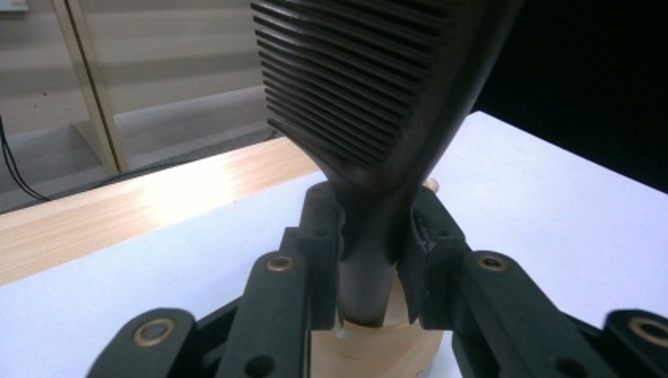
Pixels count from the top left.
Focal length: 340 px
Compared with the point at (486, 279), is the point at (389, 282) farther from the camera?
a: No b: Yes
b
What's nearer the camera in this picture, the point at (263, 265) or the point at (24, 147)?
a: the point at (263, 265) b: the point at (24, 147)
a
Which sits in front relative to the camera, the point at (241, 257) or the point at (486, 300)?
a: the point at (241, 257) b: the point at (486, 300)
b
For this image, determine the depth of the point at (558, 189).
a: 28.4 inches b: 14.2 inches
b
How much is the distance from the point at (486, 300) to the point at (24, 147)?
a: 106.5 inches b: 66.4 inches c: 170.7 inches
b
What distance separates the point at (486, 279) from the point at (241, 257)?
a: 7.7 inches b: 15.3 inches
a
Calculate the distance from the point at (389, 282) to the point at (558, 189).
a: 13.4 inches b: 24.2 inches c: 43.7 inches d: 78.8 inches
a
